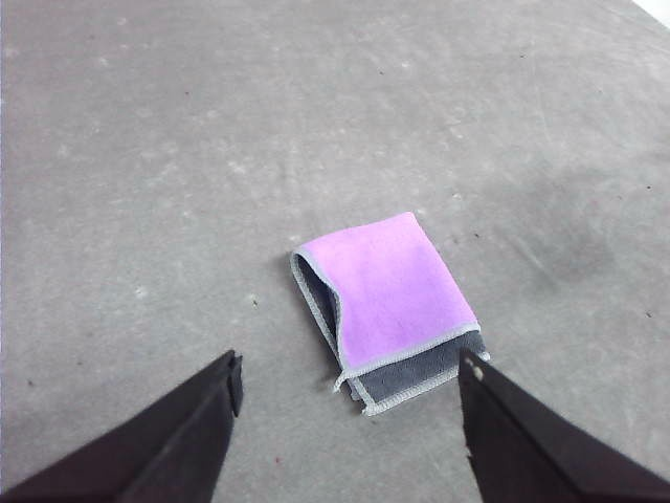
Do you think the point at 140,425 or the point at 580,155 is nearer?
the point at 140,425

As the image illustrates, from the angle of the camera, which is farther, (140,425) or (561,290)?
(561,290)

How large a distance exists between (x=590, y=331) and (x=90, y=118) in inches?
18.86

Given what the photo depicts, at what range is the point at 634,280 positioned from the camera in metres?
0.462

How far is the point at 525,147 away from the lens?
1.796ft

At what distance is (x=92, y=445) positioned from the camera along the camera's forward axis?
0.266ft

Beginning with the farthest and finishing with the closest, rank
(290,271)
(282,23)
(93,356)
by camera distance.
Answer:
(282,23)
(290,271)
(93,356)

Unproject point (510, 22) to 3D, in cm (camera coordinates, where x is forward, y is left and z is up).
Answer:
(71.6, -24.2, 34.1)

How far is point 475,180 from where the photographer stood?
1.622ft

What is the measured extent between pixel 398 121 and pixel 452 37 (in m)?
0.218

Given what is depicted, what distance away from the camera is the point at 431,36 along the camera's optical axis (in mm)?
645

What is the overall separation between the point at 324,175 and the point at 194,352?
0.206 metres

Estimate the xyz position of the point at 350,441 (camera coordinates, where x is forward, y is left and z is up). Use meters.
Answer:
(0.316, -0.001, -0.127)

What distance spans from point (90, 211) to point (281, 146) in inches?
6.96

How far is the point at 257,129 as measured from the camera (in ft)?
1.535

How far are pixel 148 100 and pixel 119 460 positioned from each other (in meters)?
0.449

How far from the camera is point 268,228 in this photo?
40.2 cm

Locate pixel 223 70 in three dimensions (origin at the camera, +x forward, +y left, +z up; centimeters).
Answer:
(50.8, 13.3, 19.1)

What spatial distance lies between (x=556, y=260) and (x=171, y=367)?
1.149 ft

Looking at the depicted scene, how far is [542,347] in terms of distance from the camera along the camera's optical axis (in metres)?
0.393

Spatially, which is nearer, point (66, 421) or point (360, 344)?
point (66, 421)

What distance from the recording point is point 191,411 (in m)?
0.093

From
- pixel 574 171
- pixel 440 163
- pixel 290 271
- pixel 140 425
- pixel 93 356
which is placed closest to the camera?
pixel 140 425
